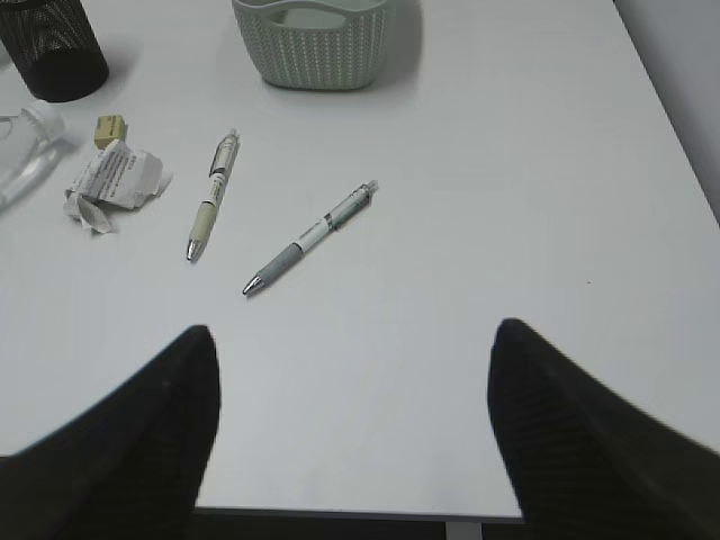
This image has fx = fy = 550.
- Forward distance along the approach axis, fingertips to the pen at [358, 199]? No need to be exact.
- 31 cm
- Which direction and how far sideways to align the fingertips with the basket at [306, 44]? No need to be exact.
- 4 cm left
- Estimate how much forward motion is left before the fingertips come level with the basket. No need to be exact.
- 42 cm
